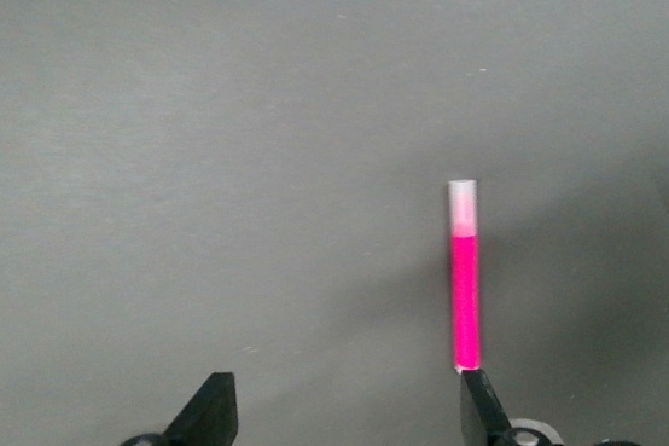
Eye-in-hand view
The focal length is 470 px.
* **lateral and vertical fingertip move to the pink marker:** Right 0.064 m and up 0.075 m
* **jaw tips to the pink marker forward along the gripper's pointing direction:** 0.142 m
